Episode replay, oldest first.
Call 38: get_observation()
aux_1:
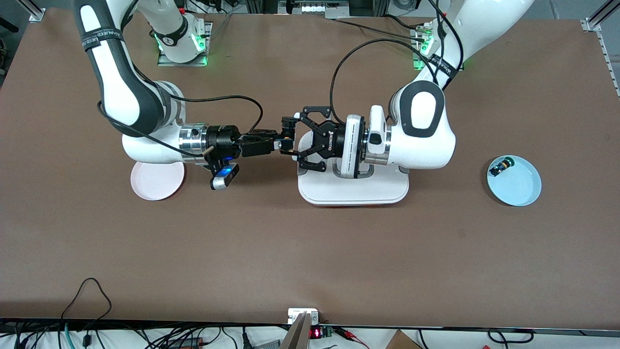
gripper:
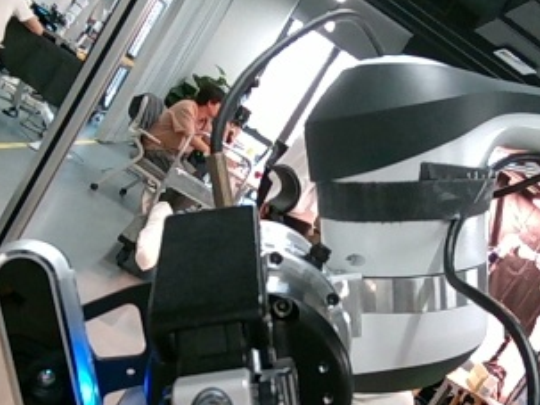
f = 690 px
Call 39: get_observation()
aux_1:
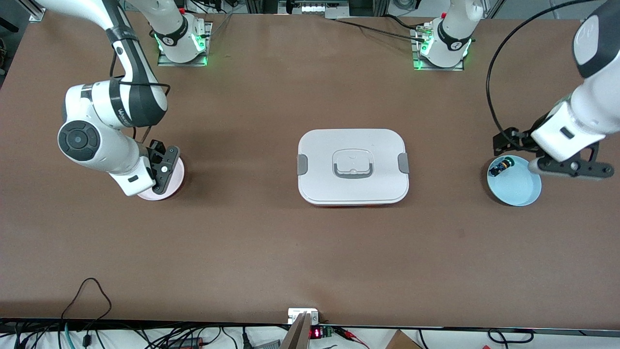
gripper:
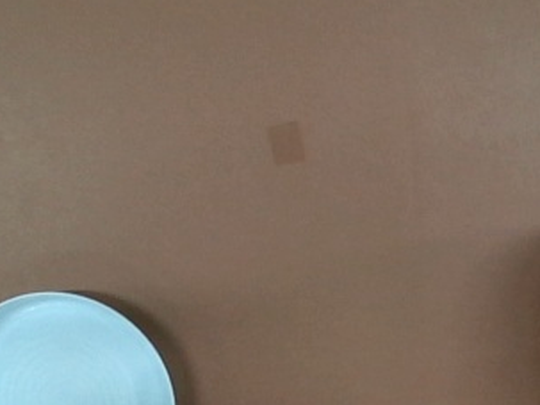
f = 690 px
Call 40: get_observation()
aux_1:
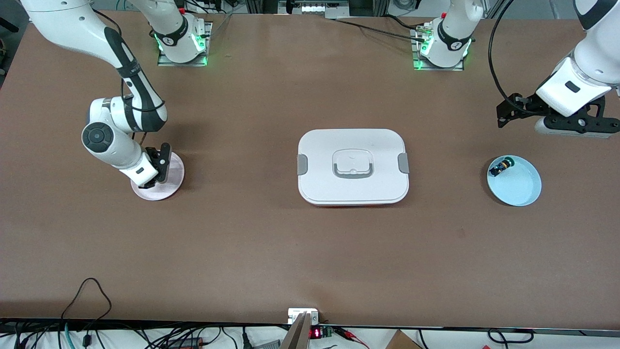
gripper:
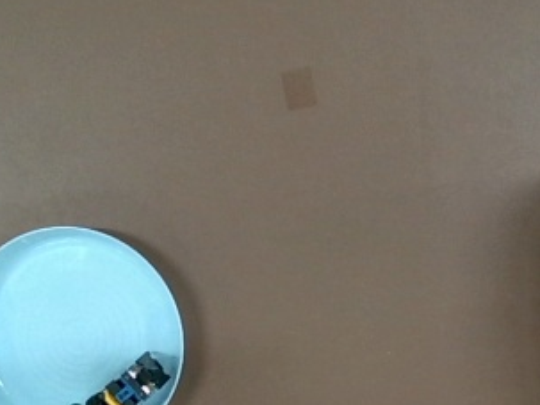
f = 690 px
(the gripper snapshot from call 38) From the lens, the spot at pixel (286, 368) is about 6.6 inches away.
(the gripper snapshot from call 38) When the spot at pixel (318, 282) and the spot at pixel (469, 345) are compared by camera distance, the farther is the spot at pixel (469, 345).
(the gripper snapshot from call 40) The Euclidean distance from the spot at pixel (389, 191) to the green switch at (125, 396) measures 10.3 inches.
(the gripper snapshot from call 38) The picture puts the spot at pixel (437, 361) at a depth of 15.1 inches.
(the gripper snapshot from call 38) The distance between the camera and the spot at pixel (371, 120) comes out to 15.1 inches.
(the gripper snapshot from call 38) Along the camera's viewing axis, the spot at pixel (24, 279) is 8.3 inches out.
